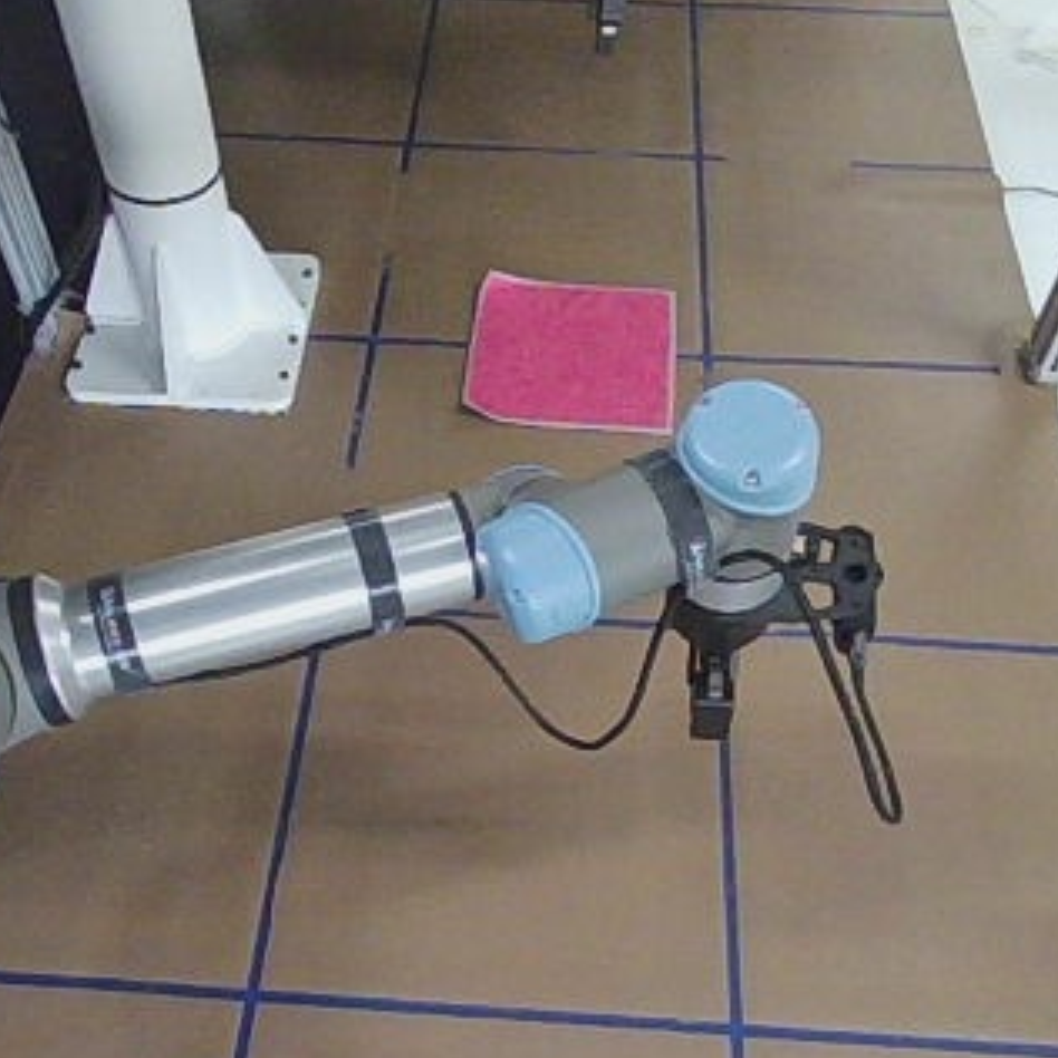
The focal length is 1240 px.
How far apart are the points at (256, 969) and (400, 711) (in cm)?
27.6
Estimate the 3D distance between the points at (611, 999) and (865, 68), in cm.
147.6
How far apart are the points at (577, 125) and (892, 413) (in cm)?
65.4
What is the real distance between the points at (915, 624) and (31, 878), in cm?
87.2
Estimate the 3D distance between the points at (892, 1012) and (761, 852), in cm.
16.9
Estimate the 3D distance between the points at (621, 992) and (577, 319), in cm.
83.8
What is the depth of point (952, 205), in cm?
163.4
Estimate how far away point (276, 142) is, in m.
1.705
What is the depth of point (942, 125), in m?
1.748
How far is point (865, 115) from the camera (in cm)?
175.7
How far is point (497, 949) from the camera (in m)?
1.042
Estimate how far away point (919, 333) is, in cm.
149.5
